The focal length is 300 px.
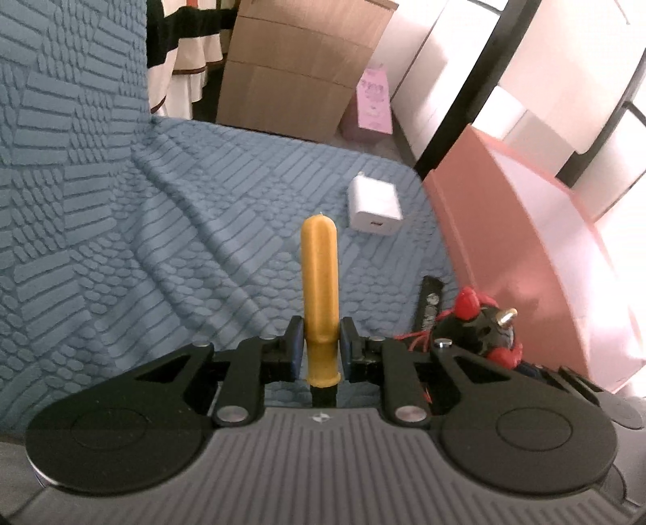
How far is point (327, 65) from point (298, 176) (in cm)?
64.3

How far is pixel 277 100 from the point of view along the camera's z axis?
2.835 feet

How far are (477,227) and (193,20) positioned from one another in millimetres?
619

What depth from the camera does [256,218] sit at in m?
0.28

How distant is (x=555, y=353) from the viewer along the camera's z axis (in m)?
0.18

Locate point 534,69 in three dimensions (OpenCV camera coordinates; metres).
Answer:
(0.287, -0.246, 0.276)

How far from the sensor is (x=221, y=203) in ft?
0.91

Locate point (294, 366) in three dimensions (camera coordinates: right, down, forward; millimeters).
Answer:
(-9, 37, 94)

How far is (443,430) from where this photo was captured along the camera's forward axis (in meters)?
0.05

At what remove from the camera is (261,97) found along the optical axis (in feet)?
2.77

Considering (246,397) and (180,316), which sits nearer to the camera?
(246,397)

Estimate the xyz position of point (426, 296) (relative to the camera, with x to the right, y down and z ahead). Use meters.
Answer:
(0.102, 0.044, 0.282)

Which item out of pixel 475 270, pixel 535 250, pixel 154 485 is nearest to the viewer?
pixel 154 485

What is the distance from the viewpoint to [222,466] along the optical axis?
4.3cm

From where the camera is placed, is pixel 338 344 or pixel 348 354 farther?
pixel 338 344

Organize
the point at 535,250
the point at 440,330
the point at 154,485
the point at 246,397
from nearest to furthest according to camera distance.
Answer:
the point at 154,485 → the point at 246,397 → the point at 440,330 → the point at 535,250

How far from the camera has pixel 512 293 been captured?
0.24 metres

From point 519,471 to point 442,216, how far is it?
1.152 ft

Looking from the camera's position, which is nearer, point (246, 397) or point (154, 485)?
point (154, 485)

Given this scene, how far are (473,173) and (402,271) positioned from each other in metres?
0.15

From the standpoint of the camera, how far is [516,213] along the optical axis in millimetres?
246

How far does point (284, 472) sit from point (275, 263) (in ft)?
0.73
